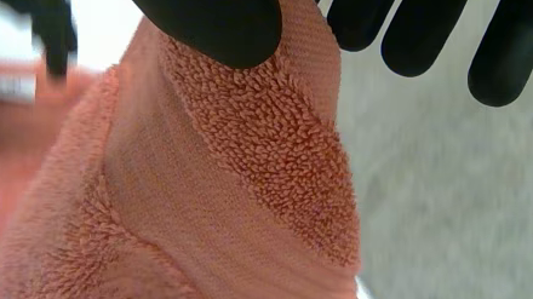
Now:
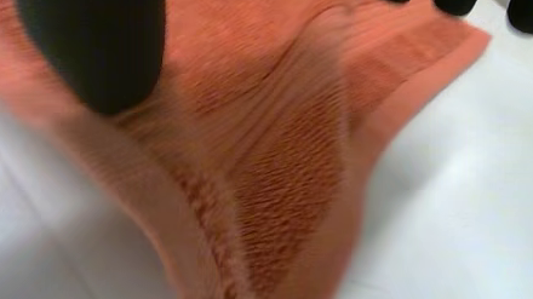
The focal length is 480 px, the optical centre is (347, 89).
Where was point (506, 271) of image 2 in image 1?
out of view
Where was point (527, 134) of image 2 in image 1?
out of view
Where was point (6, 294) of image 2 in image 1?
out of view
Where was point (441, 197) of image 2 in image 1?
out of view
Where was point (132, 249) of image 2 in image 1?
out of view
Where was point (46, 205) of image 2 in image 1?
out of view
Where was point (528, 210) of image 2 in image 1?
out of view
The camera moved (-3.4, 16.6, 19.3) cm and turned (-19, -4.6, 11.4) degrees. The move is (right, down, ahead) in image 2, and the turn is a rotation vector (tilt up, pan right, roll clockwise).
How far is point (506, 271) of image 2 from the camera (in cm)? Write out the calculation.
In image 1: out of view, so can't triangulate
Depth ≈ 20.2 cm
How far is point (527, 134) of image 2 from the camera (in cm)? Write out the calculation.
In image 1: out of view, so can't triangulate
Depth ≈ 31.2 cm
